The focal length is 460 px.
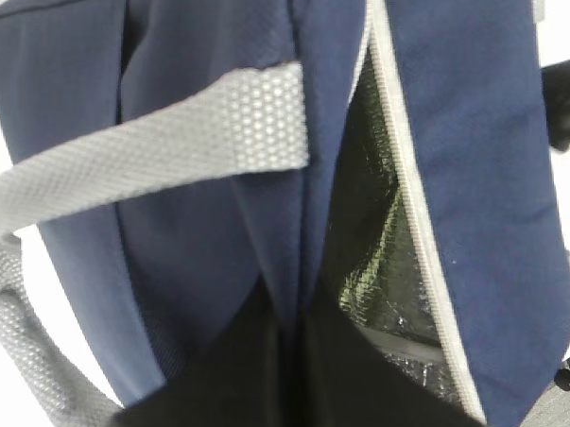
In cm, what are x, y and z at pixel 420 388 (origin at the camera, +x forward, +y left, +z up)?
(7.0, -2.0, -2.6)

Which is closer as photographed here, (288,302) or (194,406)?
(194,406)

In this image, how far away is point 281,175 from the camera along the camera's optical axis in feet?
0.340

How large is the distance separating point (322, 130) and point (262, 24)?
0.026 metres

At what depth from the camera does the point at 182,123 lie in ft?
0.342

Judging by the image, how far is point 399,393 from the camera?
67 mm

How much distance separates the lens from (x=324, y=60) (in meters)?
0.100

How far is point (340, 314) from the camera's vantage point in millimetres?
94

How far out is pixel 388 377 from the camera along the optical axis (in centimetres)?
7.3

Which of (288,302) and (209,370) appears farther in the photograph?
(288,302)

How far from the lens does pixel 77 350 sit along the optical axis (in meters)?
0.290

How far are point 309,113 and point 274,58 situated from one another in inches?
0.54

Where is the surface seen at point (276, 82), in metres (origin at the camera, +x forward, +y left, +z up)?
(0.097, 0.002, 0.028)

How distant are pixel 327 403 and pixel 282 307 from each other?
3.4 centimetres

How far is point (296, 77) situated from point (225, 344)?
55mm

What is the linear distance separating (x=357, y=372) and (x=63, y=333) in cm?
26.2

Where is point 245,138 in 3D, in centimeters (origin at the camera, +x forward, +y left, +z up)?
(10.0, 0.9, 1.6)

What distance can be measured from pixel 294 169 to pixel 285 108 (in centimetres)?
1.4

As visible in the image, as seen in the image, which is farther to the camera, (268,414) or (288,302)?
(288,302)

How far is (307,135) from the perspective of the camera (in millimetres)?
101

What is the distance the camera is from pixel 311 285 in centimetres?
10.3
